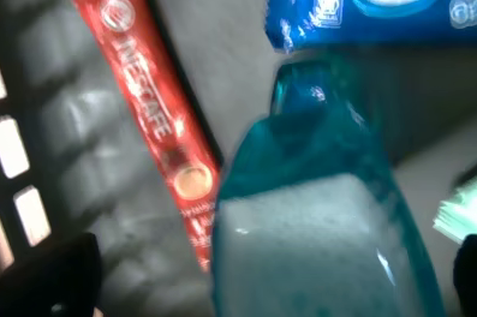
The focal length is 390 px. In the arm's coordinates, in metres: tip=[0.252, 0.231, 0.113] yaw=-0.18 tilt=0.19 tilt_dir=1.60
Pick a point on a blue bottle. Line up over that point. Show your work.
Blue bottle: pixel (322, 268)
Where the gripper would land: (282, 135)
Error right in the picture ≈ 0.008 m
Error up in the picture ≈ 0.021 m (as if seen from straight overhead; perspective puts the point's pixel below the landing spot)
Picture right, in the arm's axes = (cos(yaw), sin(yaw)) = (cos(-0.18), sin(-0.18)) = (0.984, -0.179)
Picture up, in the arm's axes = (-sin(yaw), cos(yaw)) = (0.179, 0.984)
Move = error right × picture right + error up × picture up = 0.008 × (0.984, -0.179) + 0.021 × (0.179, 0.984) = (0.012, 0.019) m
Goal = tip + move = (0.252, 0.231) + (0.012, 0.019) = (0.264, 0.250) m
Length of the move = √(0.012² + 0.019²) = 0.022 m
Lined up to begin with (within 0.02 m)? 0.022 ≥ 0.02, so no
